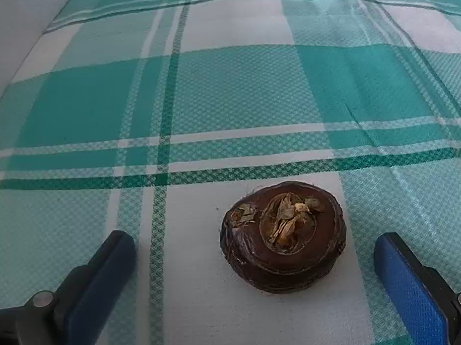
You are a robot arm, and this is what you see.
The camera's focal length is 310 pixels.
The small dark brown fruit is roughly four centimetres across.
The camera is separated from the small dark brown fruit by nine centimetres.
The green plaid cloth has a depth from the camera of seventeen centimetres.
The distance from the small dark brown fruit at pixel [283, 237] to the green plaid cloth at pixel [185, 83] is eleven centimetres.
